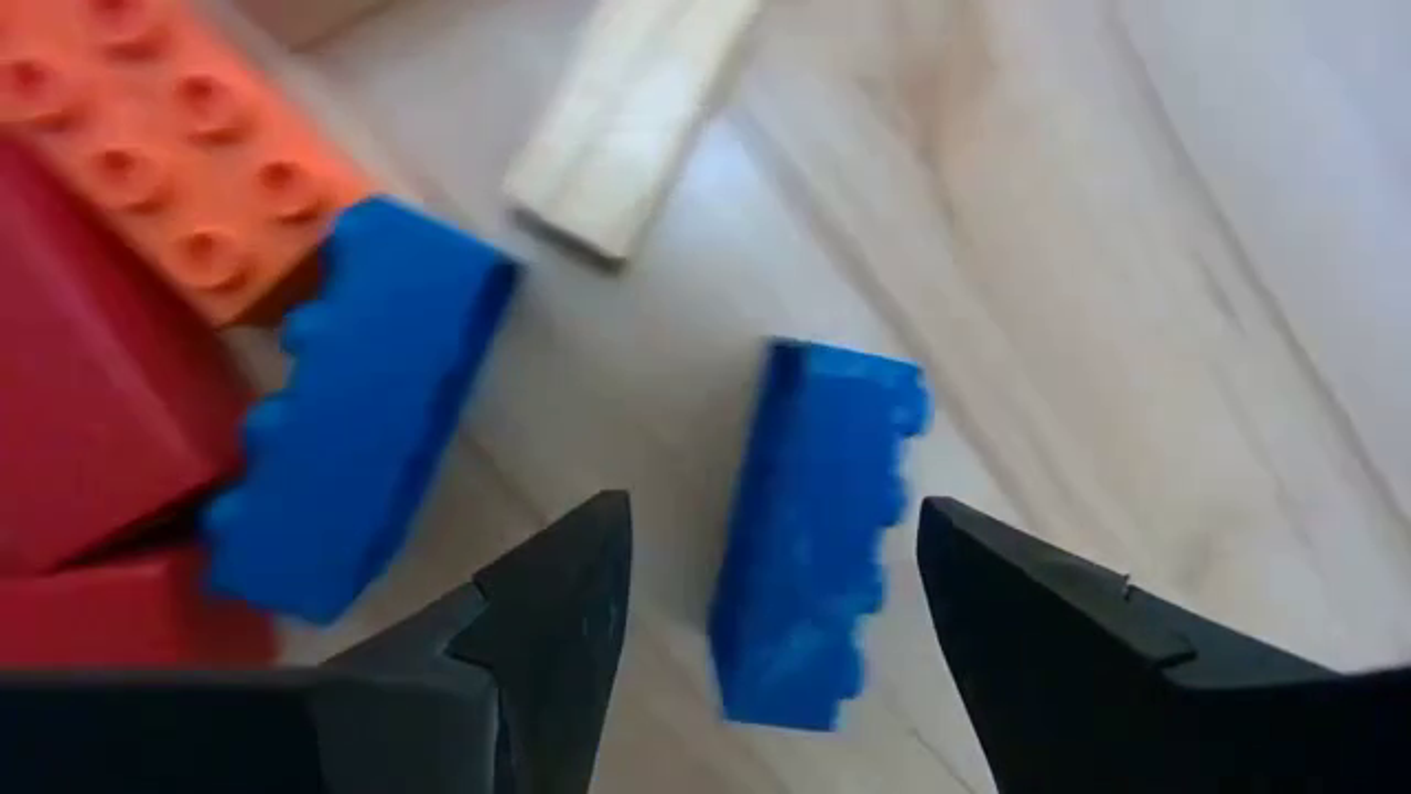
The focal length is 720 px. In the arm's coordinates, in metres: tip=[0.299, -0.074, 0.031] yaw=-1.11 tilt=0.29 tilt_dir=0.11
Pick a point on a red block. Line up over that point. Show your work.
Red block: pixel (124, 393)
Going straight down, the gripper lands at: (781, 518)
Error right in the picture ≈ -0.096 m
Error up in the picture ≈ 0.020 m
Picture right, in the arm's axes = (cos(yaw), sin(yaw)) = (cos(-1.11), sin(-1.11)) = (0.445, -0.896)
Picture up, in the arm's axes = (-sin(yaw), cos(yaw)) = (0.896, 0.445)
Move = error right · picture right + error up · picture up = -0.096 · (0.445, -0.896) + 0.020 · (0.896, 0.445) = (-0.025, 0.095) m
Target = tip + move = (0.299, -0.074) + (-0.025, 0.095) = (0.274, 0.021) m
Distance to move = √((-0.025)² + 0.095²) = 0.098 m
Lined up before moving (within 0.02 m)? 0.098 ≥ 0.02, so no
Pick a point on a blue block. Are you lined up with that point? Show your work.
Blue block: pixel (349, 433)
Going straight down, the gripper lands at: (781, 518)
Error right in the picture ≈ -0.064 m
Error up in the picture ≈ 0.014 m
Picture right, in the arm's axes = (cos(yaw), sin(yaw)) = (cos(-1.11), sin(-1.11)) = (0.445, -0.896)
Picture up, in the arm's axes = (-sin(yaw), cos(yaw)) = (0.896, 0.445)
Move = error right · picture right + error up · picture up = -0.064 · (0.445, -0.896) + 0.014 · (0.896, 0.445) = (-0.016, 0.064) m
Target = tip + move = (0.299, -0.074) + (-0.016, 0.064) = (0.283, -0.010) m
Distance to move = √((-0.016)² + 0.064²) = 0.066 m
Lined up (within 0.02 m)? 0.066 ≥ 0.02, so no
